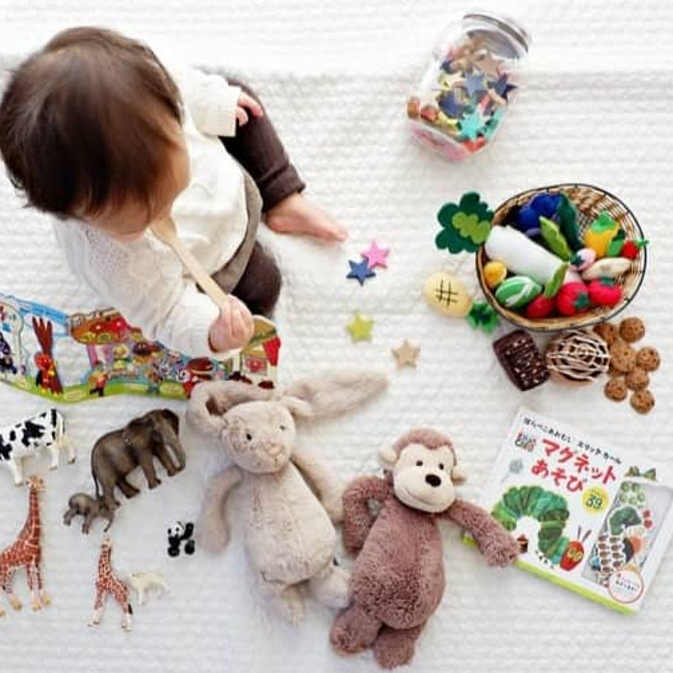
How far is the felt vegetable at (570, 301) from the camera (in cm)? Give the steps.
Edges: (572, 281), (572, 315)
Actual size ≈ 3.9 cm
Size in the image = 315 − 281 = 34 px
Focal length ≈ 850 px
Distance = focal length × actual size ÷ size in the image = 850 × 3.9 ÷ 34 = 97.5 cm
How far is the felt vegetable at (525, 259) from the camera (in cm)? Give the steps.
Edges: (487, 235), (553, 275)
Actual size ≈ 9.0 cm
Size in the image = √((553 − 487)² + (275 − 235)²) = 77 px
Distance = focal length × actual size ÷ size in the image = 850 × 9.0 ÷ 77 = 99.4 cm
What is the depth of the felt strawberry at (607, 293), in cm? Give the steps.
Edges: (588, 293), (622, 293)
Actual size ≈ 3.9 cm
Size in the image = 622 − 588 = 34 px
Distance = focal length × actual size ÷ size in the image = 850 × 3.9 ÷ 34 = 97.5 cm
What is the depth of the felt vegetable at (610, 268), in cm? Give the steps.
Edges: (584, 270), (631, 266)
Actual size ≈ 5.5 cm
Size in the image = √((631 − 584)² + (270 − 266)²) = 47 px
Distance = focal length × actual size ÷ size in the image = 850 × 5.5 ÷ 47 = 99.5 cm
